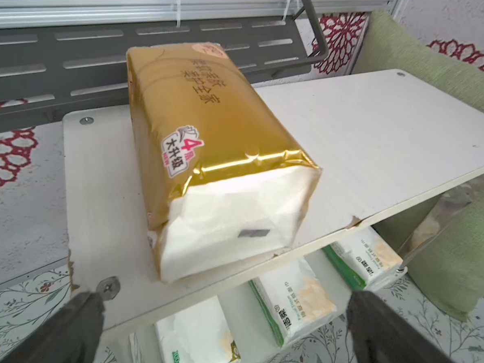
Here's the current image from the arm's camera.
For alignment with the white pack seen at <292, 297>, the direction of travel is right.
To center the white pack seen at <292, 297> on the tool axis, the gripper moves 3.3 inches right and 9.9 inches down.
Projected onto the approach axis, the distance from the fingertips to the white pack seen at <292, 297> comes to 7.5 inches.
